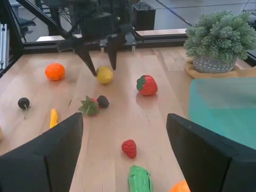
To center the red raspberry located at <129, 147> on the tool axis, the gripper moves 2 cm to the right and 12 cm down.
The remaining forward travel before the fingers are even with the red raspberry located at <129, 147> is 13 cm.
